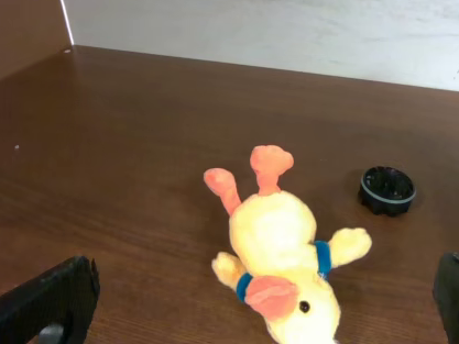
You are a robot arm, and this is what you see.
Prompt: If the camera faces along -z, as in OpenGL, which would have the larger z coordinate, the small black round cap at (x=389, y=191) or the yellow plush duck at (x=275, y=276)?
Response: The yellow plush duck.

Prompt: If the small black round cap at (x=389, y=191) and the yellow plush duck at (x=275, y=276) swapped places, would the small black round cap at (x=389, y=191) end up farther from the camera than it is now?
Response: No.

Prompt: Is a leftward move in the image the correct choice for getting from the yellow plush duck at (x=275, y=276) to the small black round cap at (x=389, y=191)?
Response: No.

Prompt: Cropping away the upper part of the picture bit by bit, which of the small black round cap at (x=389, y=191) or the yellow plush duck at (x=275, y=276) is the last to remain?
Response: The yellow plush duck.

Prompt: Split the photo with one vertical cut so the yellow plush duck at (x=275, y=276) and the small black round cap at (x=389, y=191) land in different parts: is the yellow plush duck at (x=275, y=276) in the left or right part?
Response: Left.

